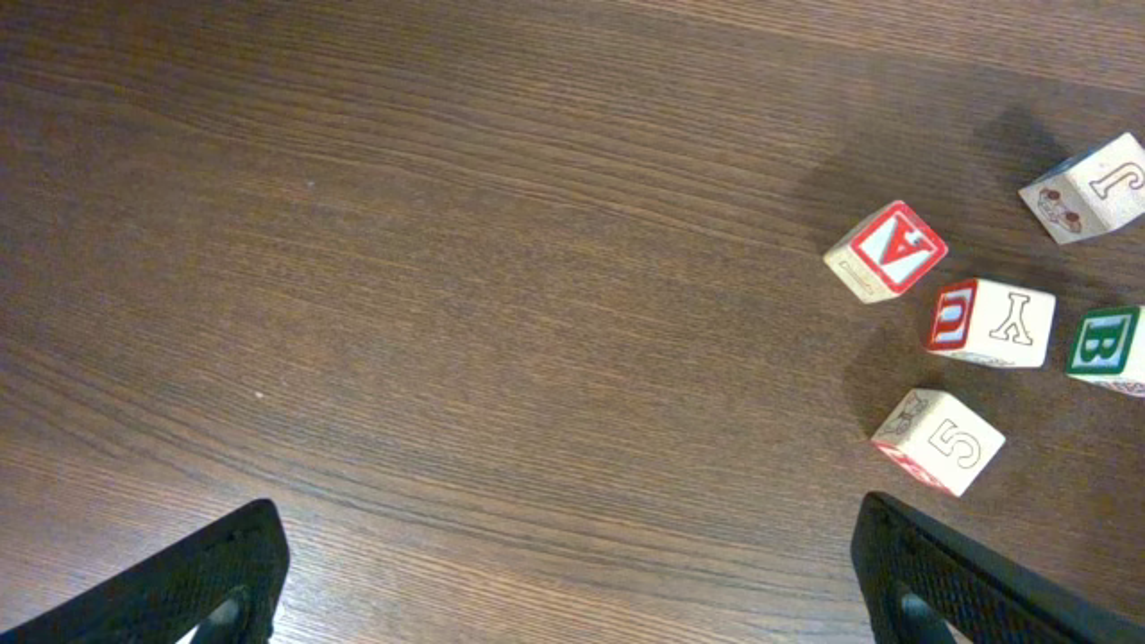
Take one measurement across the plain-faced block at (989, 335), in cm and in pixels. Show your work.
Actual size ≈ 3.3 cm
Edge pixels: (983, 364), (1000, 284)
Size in pixels = sqrt((1000 - 983)^2 + (364 - 284)^2) = 82 px
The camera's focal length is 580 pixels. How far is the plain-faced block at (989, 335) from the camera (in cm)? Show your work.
Distance from the camera = focal length * actual size / size in pixels = 580 * 3.3 / 82 = 23.3 cm
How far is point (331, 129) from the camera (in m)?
0.293
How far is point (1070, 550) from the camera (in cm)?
25.2
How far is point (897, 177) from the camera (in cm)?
27.1
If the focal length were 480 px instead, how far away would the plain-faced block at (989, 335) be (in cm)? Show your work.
Distance from the camera = focal length * actual size / size in pixels = 480 * 3.3 / 82 = 19.3 cm
